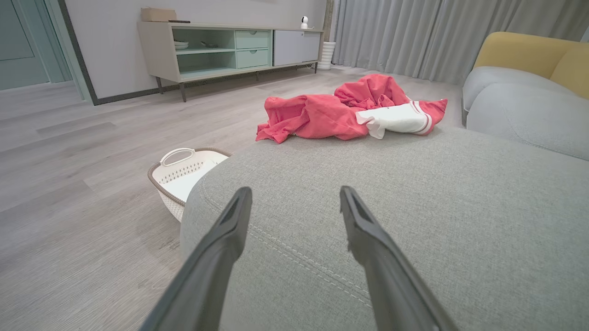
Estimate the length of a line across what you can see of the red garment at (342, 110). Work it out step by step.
True size: about 28.9 cm
Endpoints: (258, 129), (406, 96)
Apparent size = sqrt((406 - 258)^2 + (129 - 96)^2) = 152 px
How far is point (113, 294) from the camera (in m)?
0.49
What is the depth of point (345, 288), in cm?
19.2
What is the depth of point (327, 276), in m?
0.20
